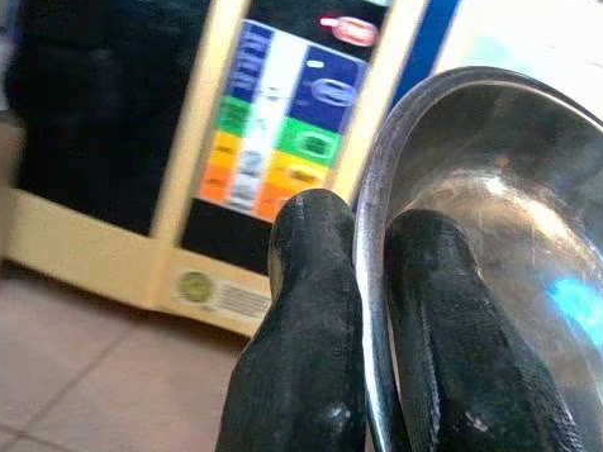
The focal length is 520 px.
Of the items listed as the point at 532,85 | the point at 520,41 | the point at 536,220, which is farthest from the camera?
the point at 520,41

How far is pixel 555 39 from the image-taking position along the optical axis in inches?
16.35

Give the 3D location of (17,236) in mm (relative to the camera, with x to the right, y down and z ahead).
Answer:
(-164, 6, 303)

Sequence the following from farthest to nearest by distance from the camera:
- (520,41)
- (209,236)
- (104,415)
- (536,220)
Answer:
(520,41) → (209,236) → (104,415) → (536,220)

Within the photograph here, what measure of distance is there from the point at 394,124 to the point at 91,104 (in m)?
0.22

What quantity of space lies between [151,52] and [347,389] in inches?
9.97

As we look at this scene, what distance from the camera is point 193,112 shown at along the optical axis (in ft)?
0.90

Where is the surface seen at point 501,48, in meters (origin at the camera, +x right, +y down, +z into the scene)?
(0.172, -0.153, 0.420)

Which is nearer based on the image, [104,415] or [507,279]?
[507,279]

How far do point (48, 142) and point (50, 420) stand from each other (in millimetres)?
145

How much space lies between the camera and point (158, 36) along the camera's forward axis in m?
0.27

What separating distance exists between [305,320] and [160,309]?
26.1cm

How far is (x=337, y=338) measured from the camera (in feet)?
0.20

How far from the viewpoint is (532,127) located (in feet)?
0.51

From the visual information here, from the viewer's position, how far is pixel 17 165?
0.29 metres

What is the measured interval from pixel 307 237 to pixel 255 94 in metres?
0.20

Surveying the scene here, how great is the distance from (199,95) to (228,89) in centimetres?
1.6

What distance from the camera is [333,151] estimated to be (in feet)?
0.91

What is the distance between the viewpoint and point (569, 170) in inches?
6.63

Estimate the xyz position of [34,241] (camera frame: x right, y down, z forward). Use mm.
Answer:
(-154, 9, 303)

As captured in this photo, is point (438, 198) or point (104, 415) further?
point (104, 415)

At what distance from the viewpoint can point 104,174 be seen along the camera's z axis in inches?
11.32

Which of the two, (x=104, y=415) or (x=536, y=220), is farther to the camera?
(x=104, y=415)
